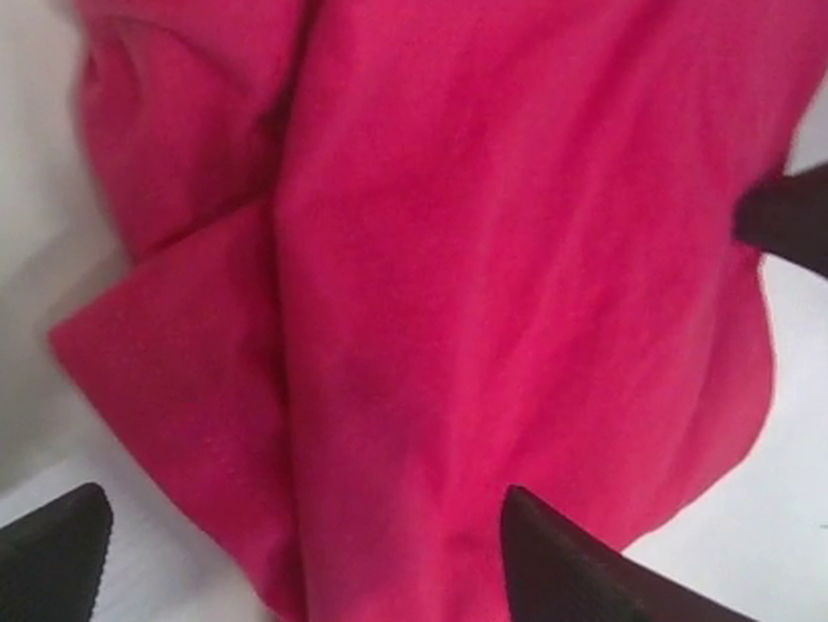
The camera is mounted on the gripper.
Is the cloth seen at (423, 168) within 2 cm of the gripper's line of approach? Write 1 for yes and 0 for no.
0
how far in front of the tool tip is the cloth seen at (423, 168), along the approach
about 0.061 m
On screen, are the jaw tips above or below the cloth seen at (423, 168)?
below
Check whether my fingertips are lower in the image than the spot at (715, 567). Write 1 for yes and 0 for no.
0
